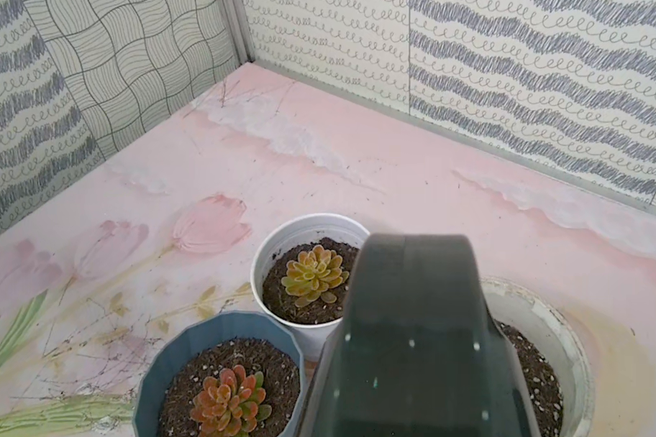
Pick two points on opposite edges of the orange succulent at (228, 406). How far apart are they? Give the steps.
Physical size: about 6.1 cm
Edges: (197, 394), (263, 420)
Size in pixels = sqrt((263 - 197)^2 + (420 - 394)^2) = 71 px
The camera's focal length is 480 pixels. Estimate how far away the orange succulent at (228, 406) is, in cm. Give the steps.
Distance = focal length * physical size / size in pixels = 480 * 6.1 / 71 = 41.2 cm
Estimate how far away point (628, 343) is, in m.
0.552
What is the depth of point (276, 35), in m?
0.938
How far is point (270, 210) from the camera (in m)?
0.706
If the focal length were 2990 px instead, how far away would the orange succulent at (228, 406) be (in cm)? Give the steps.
Distance = focal length * physical size / size in pixels = 2990 * 6.1 / 71 = 256.9 cm
